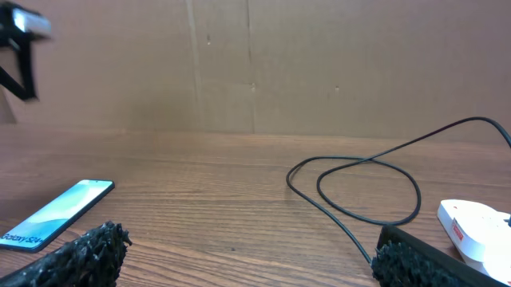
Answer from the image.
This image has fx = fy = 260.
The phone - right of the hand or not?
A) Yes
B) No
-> B
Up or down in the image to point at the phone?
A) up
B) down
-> B
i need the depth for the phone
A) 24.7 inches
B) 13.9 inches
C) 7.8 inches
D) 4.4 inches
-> B
